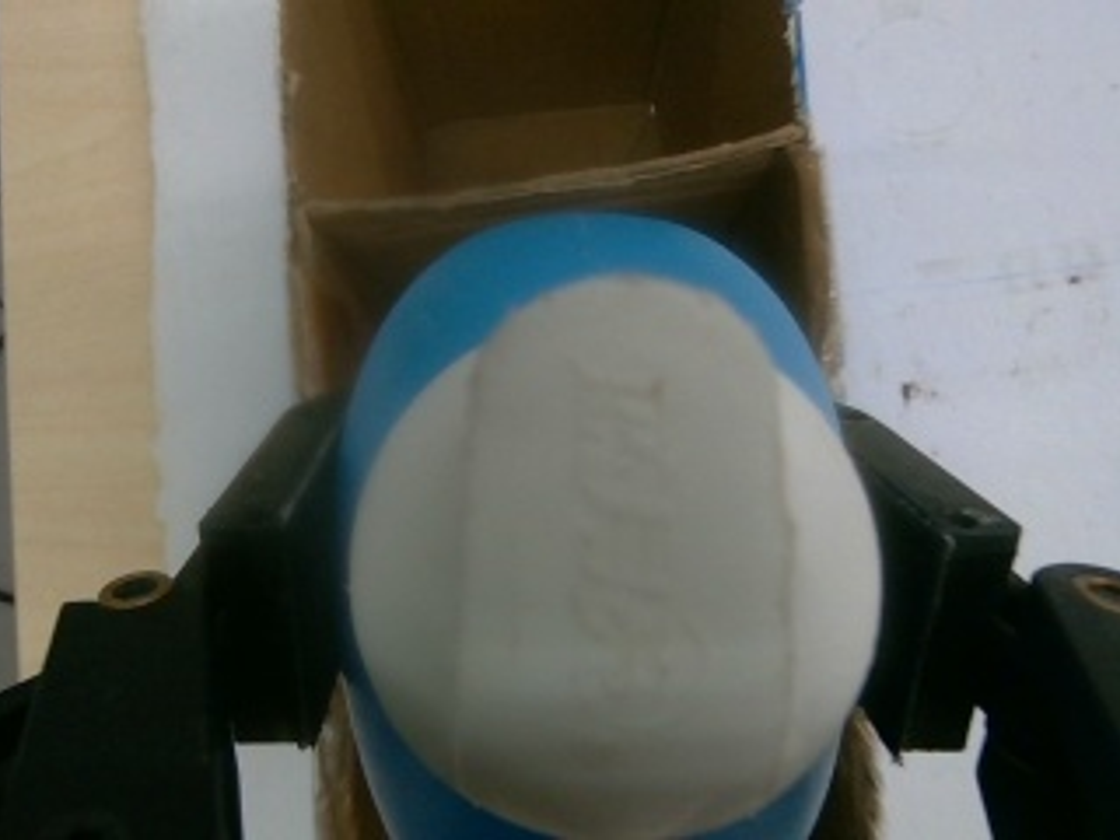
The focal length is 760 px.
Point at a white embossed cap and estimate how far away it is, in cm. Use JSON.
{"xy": [614, 586], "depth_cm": 6.1}
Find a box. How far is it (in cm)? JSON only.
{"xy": [484, 113], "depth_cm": 30.7}
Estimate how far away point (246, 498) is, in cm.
7.6
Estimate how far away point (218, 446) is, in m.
0.33
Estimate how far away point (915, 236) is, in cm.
29.4
